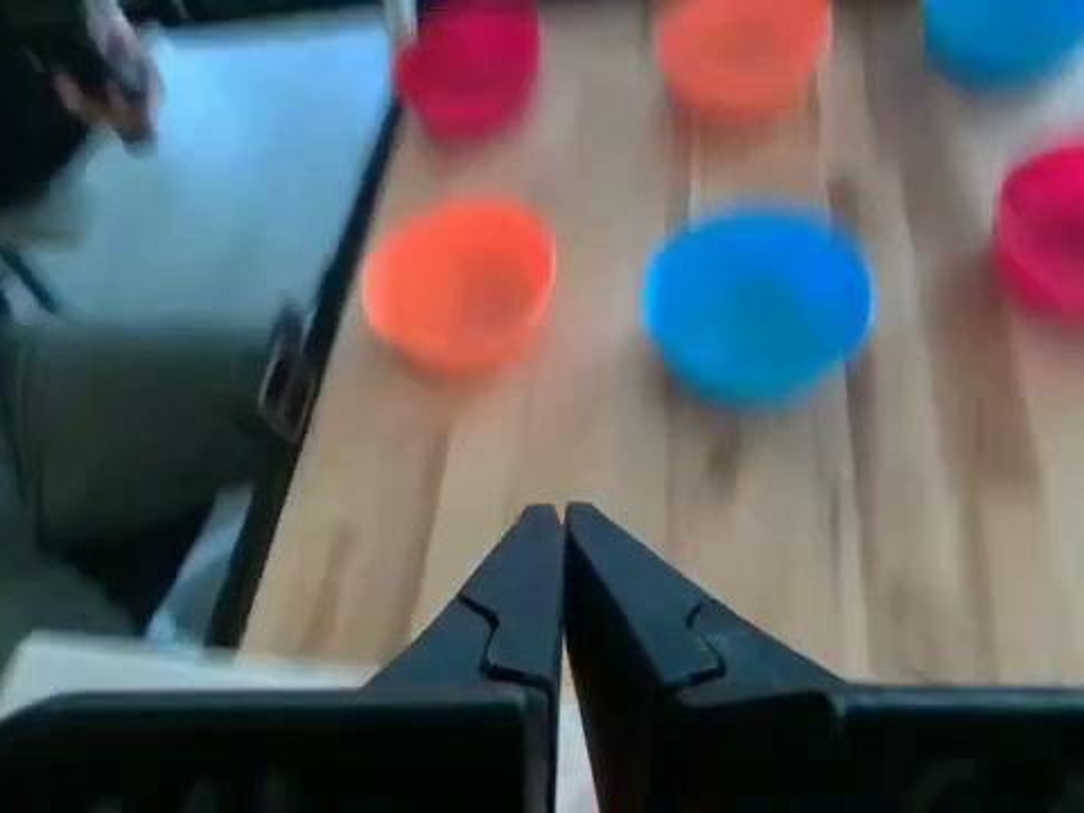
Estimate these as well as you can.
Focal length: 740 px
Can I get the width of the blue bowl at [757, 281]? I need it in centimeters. Roughly 12.1 centimeters.
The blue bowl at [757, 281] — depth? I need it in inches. I'd estimate 17.4 inches.
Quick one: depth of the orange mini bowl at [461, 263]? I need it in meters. 0.487 meters, roughly.
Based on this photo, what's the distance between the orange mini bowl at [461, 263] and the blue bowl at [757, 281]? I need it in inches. My estimate is 7.3 inches.
